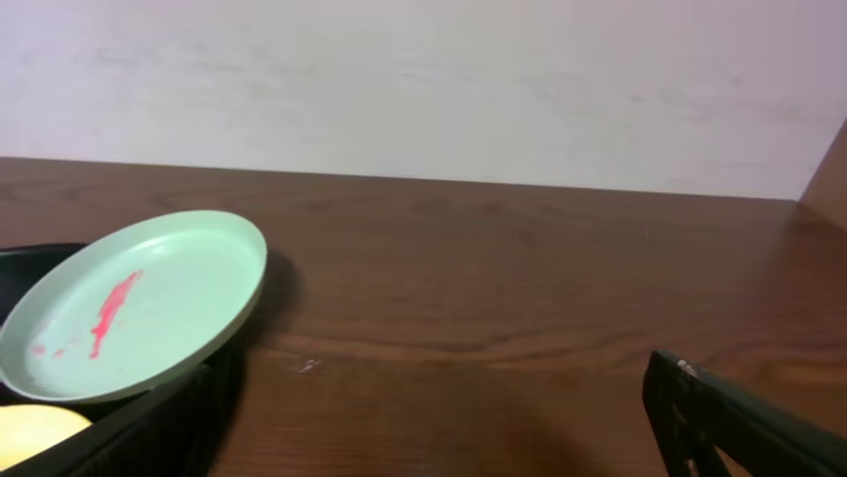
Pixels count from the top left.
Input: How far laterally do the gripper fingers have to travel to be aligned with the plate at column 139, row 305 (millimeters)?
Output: left by 222 mm
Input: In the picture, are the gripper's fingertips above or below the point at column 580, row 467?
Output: above
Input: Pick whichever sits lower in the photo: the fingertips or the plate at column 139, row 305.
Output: the fingertips
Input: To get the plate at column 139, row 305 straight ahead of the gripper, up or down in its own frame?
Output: down
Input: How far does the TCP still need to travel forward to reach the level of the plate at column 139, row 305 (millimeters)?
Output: 209 mm
